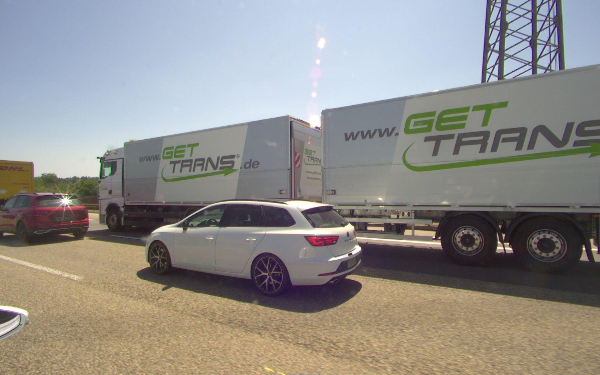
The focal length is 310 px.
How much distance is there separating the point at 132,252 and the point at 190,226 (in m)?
3.75

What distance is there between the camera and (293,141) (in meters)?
8.61

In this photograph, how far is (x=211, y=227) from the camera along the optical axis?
5321 mm

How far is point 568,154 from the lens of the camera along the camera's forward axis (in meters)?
5.52

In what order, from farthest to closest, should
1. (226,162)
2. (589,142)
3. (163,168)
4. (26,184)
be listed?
(26,184) > (163,168) > (226,162) > (589,142)

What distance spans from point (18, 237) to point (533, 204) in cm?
1601

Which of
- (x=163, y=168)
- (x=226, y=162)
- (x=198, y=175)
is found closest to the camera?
(x=226, y=162)

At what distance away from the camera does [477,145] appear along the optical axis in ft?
20.5

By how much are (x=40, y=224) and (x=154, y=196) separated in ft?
11.4

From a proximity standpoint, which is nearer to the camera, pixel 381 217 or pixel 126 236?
pixel 381 217

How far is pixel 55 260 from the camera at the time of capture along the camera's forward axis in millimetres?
7249

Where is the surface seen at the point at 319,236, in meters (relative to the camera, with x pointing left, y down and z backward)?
(-0.27, 0.59, -4.37)

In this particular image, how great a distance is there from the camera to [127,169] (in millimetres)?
12616

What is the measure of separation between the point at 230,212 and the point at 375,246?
5.19 metres

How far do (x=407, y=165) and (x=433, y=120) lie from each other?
107 cm

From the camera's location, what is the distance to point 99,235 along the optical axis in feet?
39.2

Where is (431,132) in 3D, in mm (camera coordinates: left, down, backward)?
(-2861, -1282, -6715)

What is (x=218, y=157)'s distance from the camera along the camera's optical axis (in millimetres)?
10058

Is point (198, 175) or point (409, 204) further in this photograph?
point (198, 175)

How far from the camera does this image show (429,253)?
26.0 ft

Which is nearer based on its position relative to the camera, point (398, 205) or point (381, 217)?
point (398, 205)

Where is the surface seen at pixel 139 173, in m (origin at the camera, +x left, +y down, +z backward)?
(6.43, -0.74, -12.22)

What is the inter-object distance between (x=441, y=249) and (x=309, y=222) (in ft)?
18.3
